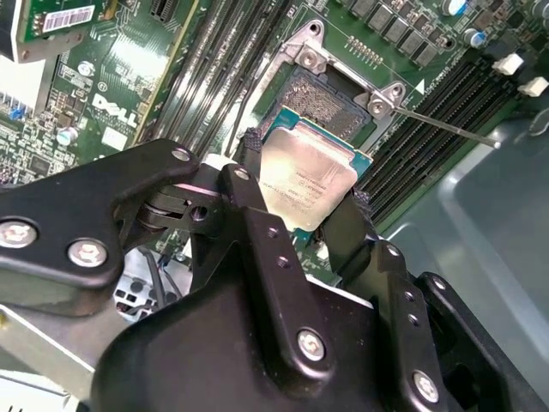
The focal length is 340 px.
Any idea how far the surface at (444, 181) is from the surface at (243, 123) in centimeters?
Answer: 13.2 centimeters
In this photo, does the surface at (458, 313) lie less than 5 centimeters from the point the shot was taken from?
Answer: No
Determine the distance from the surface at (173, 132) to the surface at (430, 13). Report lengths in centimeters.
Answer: 14.9 centimeters
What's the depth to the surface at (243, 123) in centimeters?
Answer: 19.8 centimeters
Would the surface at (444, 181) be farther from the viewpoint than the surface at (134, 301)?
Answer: No
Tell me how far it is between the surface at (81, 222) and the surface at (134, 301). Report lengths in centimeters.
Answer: 25.4 centimeters
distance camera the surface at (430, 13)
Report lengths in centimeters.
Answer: 16.4 centimeters
